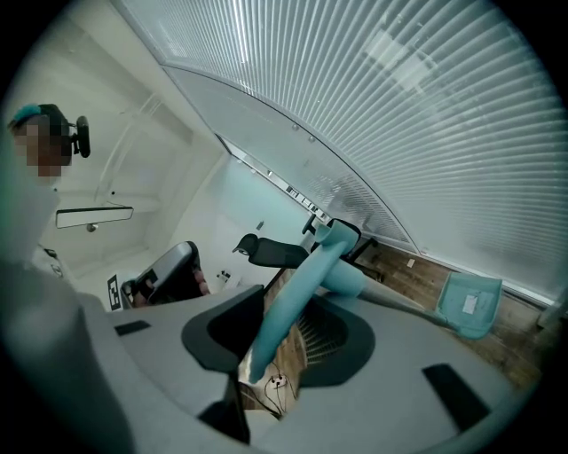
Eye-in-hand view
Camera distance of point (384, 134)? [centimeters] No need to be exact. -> Approx. 32 cm.
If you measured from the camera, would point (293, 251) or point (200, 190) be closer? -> Point (293, 251).
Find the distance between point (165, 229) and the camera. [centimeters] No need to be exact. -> Approx. 246 cm.
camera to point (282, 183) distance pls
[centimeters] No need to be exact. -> Approx. 255 cm.
